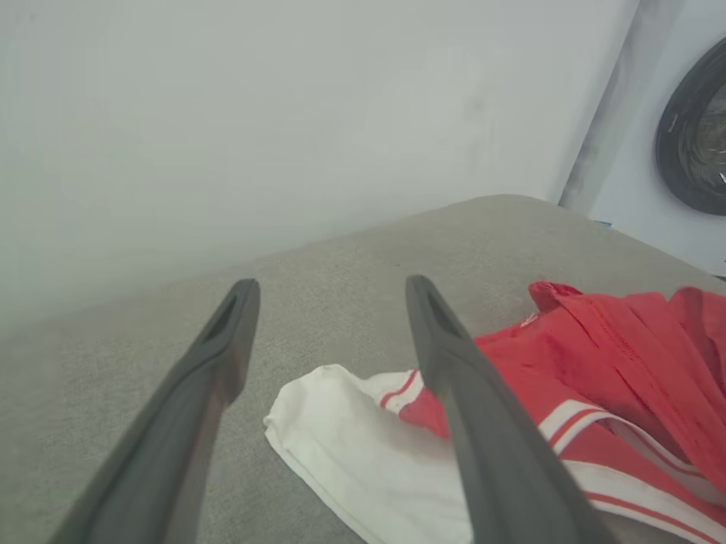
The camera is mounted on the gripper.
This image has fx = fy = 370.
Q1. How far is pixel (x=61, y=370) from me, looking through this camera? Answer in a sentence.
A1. The camera's distance to pixel (x=61, y=370) comes out to 25.8 cm.

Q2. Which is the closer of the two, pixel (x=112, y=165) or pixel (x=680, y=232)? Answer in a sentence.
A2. In this photo, of pixel (x=112, y=165) and pixel (x=680, y=232), the one closer to the camera is pixel (x=112, y=165).

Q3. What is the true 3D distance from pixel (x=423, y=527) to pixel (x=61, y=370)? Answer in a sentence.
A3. The segment joining pixel (x=423, y=527) and pixel (x=61, y=370) has a length of 26.6 cm.

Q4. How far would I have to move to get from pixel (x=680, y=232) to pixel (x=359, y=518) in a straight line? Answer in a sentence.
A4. The Euclidean distance from pixel (x=680, y=232) to pixel (x=359, y=518) measures 128.8 cm.

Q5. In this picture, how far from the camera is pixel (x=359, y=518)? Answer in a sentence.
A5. In this image, the depth of pixel (x=359, y=518) is roughly 20.1 cm.

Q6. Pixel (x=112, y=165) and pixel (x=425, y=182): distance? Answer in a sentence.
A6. The Euclidean distance from pixel (x=112, y=165) to pixel (x=425, y=182) measures 53.8 cm.

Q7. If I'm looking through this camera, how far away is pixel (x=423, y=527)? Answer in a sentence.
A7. Pixel (x=423, y=527) sits 20.0 cm from the camera.

